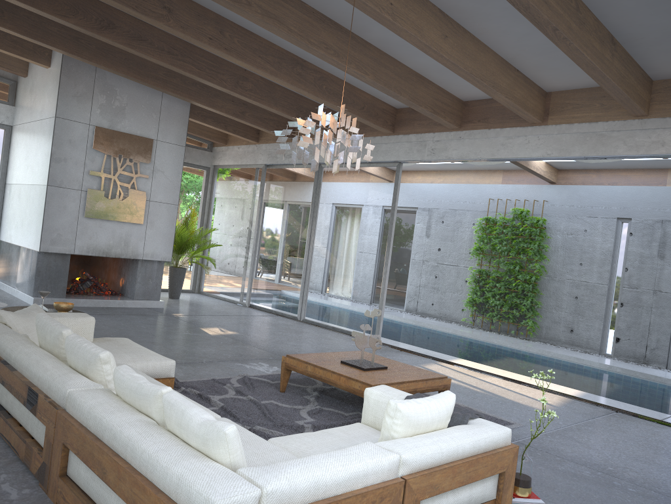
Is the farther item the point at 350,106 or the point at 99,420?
the point at 350,106

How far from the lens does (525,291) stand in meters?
11.4

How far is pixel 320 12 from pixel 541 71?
8.26 feet

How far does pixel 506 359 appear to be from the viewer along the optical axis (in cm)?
906

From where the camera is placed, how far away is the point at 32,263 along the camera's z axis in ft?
27.7

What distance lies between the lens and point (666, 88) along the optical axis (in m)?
6.01

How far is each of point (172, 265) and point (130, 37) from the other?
5.81 m

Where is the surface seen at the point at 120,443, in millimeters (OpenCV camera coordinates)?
(-876, 779, 2371)

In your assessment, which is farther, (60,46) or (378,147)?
(378,147)

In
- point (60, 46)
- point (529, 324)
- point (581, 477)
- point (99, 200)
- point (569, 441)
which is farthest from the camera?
point (529, 324)

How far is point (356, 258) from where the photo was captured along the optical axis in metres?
9.24

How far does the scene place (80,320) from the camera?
195 inches

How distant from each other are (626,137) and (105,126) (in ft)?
23.0

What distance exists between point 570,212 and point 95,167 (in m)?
8.39

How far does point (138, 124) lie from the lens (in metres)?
9.01

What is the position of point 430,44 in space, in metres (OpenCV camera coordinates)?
(0.88, -1.92, 5.39)

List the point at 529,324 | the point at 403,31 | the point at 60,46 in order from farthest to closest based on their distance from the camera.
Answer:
the point at 529,324 → the point at 60,46 → the point at 403,31

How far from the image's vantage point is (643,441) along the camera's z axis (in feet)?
16.8

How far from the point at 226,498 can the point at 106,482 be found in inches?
29.5

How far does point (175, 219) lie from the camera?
9589mm

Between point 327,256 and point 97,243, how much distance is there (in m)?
3.60

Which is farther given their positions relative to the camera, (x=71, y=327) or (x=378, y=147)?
(x=378, y=147)

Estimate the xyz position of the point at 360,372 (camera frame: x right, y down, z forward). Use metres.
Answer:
(0.21, 1.01, 4.87)
